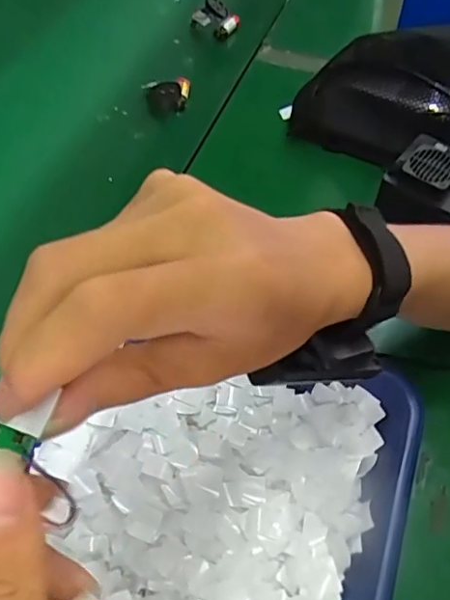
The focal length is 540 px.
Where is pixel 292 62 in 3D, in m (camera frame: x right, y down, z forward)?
(0.080, -0.282, 0.639)

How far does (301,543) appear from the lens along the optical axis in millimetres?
323

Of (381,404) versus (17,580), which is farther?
(381,404)

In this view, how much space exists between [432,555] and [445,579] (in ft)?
0.051

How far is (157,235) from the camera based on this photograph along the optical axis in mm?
160

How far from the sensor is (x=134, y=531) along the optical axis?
1.060ft

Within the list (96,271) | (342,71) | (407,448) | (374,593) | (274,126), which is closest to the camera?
(96,271)

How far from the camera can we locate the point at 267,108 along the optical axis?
57.8cm

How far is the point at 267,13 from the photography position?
0.771 metres

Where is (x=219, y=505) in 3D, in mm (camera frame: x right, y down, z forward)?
(-3, 127, 333)

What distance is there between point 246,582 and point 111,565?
3.20 inches

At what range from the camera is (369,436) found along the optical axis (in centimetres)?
35.7

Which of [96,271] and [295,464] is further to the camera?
[295,464]

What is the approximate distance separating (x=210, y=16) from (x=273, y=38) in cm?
27.2

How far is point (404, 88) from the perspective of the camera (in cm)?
50.3

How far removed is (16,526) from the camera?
0.130 meters

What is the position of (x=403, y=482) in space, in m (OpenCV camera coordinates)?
(0.111, 0.114, 0.331)

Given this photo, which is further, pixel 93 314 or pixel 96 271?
pixel 96 271

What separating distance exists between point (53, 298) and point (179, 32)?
0.615m

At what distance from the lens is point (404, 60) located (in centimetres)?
50.3

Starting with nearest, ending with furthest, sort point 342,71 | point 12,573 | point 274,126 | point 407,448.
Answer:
1. point 12,573
2. point 407,448
3. point 342,71
4. point 274,126

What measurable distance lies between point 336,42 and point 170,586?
825 mm

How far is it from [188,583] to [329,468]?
11.0cm
